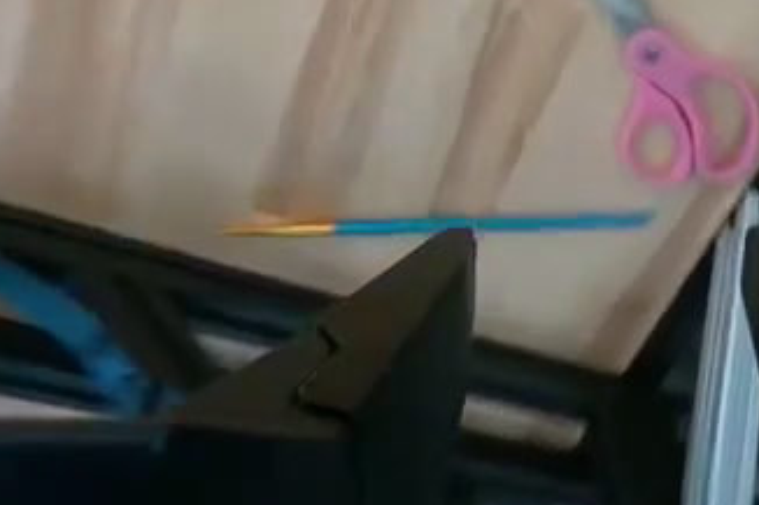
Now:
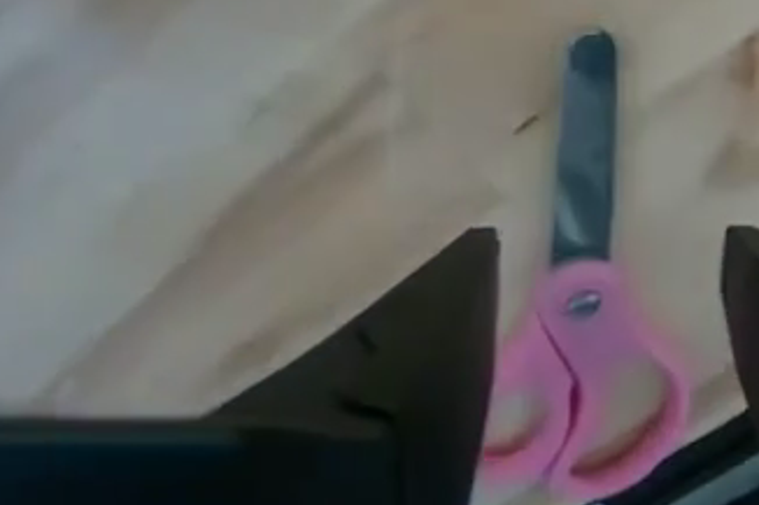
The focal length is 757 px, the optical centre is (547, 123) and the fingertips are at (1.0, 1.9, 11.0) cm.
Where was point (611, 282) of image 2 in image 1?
[655, 31]
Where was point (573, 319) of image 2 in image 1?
[649, 60]
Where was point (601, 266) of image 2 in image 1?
[651, 31]
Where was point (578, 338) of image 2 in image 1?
[659, 71]
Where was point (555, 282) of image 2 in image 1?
[631, 46]
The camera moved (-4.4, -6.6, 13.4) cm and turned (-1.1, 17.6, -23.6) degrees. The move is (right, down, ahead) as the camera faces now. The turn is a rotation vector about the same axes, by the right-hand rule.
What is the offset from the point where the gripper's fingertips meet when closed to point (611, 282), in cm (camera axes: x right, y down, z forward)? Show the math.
Same point in image 1: (655, 31)
Lens distortion: small
Corrected for the turn = (655, 31) rotated by (1.1, -17.6, 23.6) degrees = (458, 20)
Shift in y = 20 − 282 = -262 px
Pixels from centre = 20 − 123 = -103 px
Depth = (focal length × move down − pixels from centre × move ahead) / shift = (757 × (-6.6) − (-103) × 13.4) / (-262) = (-4996.2 − (-1380.2)) / (-262) = -3616 / (-262) = 13.8 cm
Right of the camera = (x − centre x) × depth / focal length = (611 − 547) × 13.8 / 757 = 1.2 cm
Down from the camera = (y − centre y) × depth / focal length = (282 − 123) × 13.8 / 757 = 2.9 cm
From the fingertips = (right, down, depth) − fingertips = (1.2, 2.9, 13.8) − (1.0, 1.9, 11.0) = (0.2, 1.0, 2.8) cm
Between the fingers? no
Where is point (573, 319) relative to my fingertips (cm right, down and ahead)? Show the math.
Same point in image 1: (649, 60)
Lens distortion: small
Corrected for the turn = (649, 60) rotated by (1.1, -17.6, 23.6) degrees = (441, 44)
Shift in y = 44 − 319 = -275 px
Pixels from centre = 44 − 123 = -79 px
Depth = (focal length × move down − pixels from centre × move ahead) / shift = (757 × (-6.6) − (-79) × 13.4) / (-275) = (-4996.2 − (-1058.6)) / (-275) = -3937.6 / (-275) = 14.3 cm
Right of the camera = (x − centre x) × depth / focal length = (573 − 547) × 14.3 / 757 = 0.5 cm
Down from the camera = (y − centre y) × depth / focal length = (319 − 123) × 14.3 / 757 = 3.7 cm
From the fingertips = (right, down, depth) − fingertips = (0.5, 3.7, 14.3) − (1.0, 1.9, 11.0) = (-0.5, 1.8, 3.3) cm
Between the fingers? no
